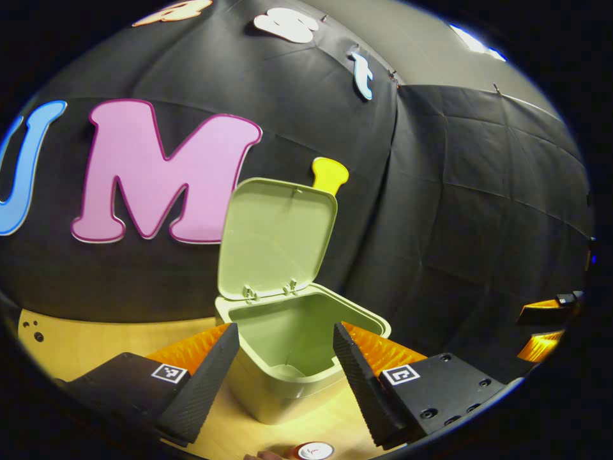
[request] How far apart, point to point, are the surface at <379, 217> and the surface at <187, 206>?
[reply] 27 in
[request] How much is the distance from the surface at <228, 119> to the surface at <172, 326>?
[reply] 24 in
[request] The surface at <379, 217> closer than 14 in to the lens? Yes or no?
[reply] no
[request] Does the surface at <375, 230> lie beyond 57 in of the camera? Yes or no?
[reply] no
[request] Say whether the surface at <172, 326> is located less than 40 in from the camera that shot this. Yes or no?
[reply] yes
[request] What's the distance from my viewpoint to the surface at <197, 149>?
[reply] 12 in
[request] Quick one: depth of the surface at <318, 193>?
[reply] 13 in
